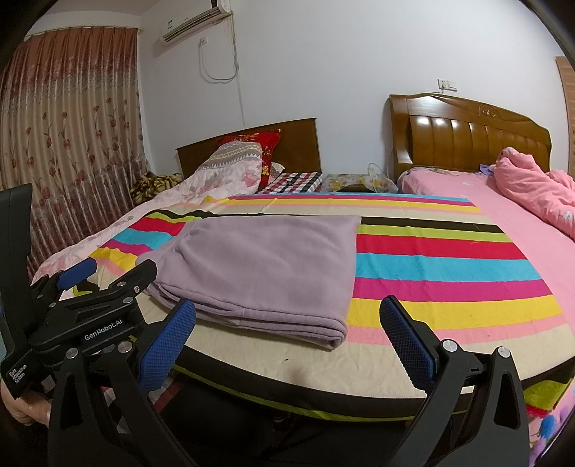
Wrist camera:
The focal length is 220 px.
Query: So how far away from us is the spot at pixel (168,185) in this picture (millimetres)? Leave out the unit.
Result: 2044
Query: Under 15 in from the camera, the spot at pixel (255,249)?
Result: Yes.
